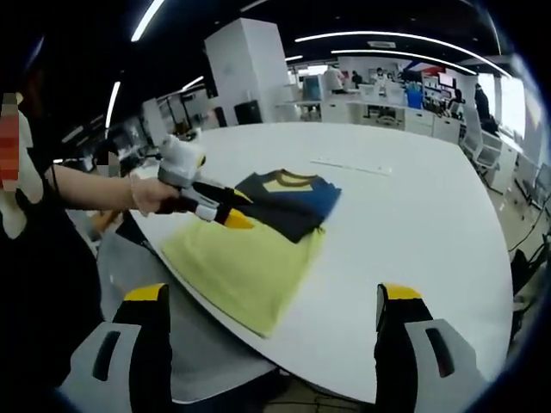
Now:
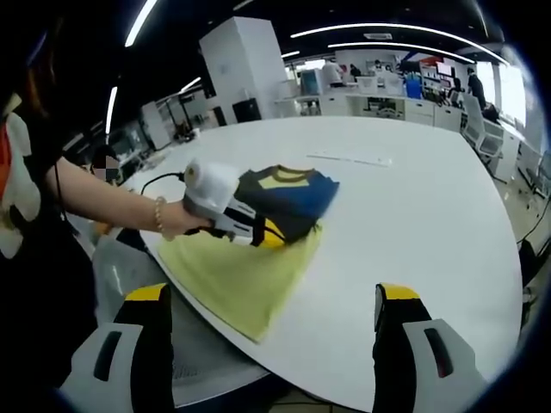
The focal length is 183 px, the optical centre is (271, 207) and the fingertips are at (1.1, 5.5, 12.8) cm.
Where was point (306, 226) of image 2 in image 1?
[310, 230]
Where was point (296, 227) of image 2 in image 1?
[300, 230]
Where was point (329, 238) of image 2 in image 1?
[332, 242]
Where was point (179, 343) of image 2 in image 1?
[181, 340]
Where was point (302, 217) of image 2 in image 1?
[306, 220]
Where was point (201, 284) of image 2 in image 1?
[207, 280]
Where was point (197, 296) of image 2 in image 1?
[202, 292]
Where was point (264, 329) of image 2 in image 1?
[271, 325]
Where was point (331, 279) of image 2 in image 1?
[334, 280]
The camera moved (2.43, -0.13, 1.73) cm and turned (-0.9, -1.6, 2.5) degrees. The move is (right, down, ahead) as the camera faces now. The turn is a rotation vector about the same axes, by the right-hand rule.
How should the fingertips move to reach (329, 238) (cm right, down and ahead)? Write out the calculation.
In image 1: (332, 242)
Lens distortion: small
With the camera's turn undone = (332, 242) rotated by (0.9, 1.6, -2.5) degrees = (339, 237)
Shift in x = 339 - 329 = 10 px
Pixels from centre = 339 - 271 = 68 px
Depth = (focal length · move right - pixels from centre · move ahead) / shift = (183 · 2.43 - 68 · 1.73) / 10 = (444.69 - 117.64) / 10 = 327.05 / 10 = 32.7 cm
Right of the camera ≈ 10.7 cm
Down from the camera ≈ 5.9 cm
From the fingertips = (right, down, depth) - fingertips = (10.7, 5.9, 32.7) - (1.1, 5.5, 12.8) = (9.6, 0.4, 19.9) cm
Would closing now pinch that exact spot? no
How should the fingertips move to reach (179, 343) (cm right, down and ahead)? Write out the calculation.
In image 1: (181, 340)
Lens distortion: too large to triangulate
Depth by eye ≈ 21.8 cm
Right of the camera ≈ -15.9 cm
Down from the camera ≈ 23.5 cm
From the fingertips = (right, down, depth) - fingertips = (-15.9, 23.5, 21.8) - (1.1, 5.5, 12.8) = (-17.0, 18.0, 9.0) cm
Would closing now pinch that exact spot? no
